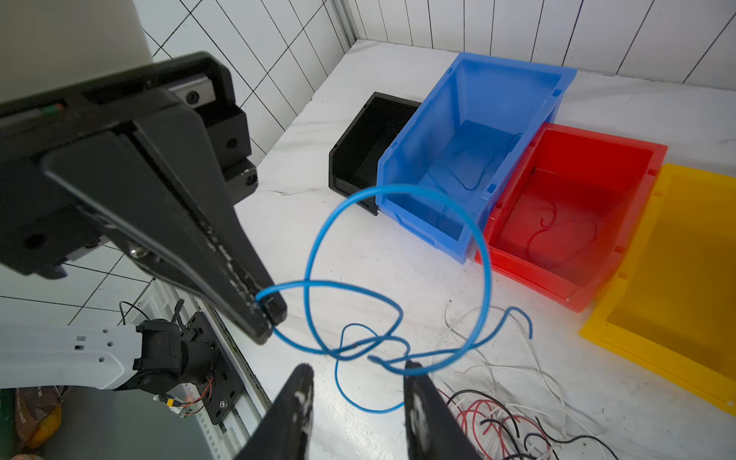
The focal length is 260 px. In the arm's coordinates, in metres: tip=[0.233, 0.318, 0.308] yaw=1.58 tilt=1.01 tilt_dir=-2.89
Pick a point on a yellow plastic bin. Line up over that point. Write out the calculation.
Yellow plastic bin: pixel (642, 304)
Going straight down, the gripper lands at: (439, 379)
Offset right in the picture ≈ 0.230 m
Offset up in the picture ≈ 0.069 m
Picture right, in the arm's axes = (cos(yaw), sin(yaw)) = (cos(1.58), sin(1.58)) = (-0.009, 1.000)
Picture up, in the arm's axes = (-sin(yaw), cos(yaw)) = (-1.000, -0.009)
Move = offset right * picture right + offset up * picture up = 0.230 * (-0.009, 1.000) + 0.069 * (-1.000, -0.009) = (-0.071, 0.229) m
Target = tip + move = (0.233, 0.318) + (-0.071, 0.229) = (0.162, 0.547) m
Length of the move = sqrt((-0.071)^2 + 0.229^2) = 0.240 m
Lined up to begin with (within 0.02 m)? 0.240 >= 0.02, so no
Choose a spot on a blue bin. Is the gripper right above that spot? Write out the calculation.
Blue bin: pixel (456, 150)
Going straight down, the gripper lands at: (439, 379)
Offset right in the picture ≈ 0.077 m
Offset up in the picture ≈ 0.326 m
Picture right, in the arm's axes = (cos(yaw), sin(yaw)) = (cos(1.58), sin(1.58)) = (-0.009, 1.000)
Picture up, in the arm's axes = (-sin(yaw), cos(yaw)) = (-1.000, -0.009)
Move = offset right * picture right + offset up * picture up = 0.077 * (-0.009, 1.000) + 0.326 * (-1.000, -0.009) = (-0.327, 0.074) m
Target = tip + move = (0.233, 0.318) + (-0.327, 0.074) = (-0.094, 0.392) m
Length of the move = sqrt((-0.327)^2 + 0.074^2) = 0.335 m
Lined up (within 0.02 m)? 0.335 >= 0.02, so no
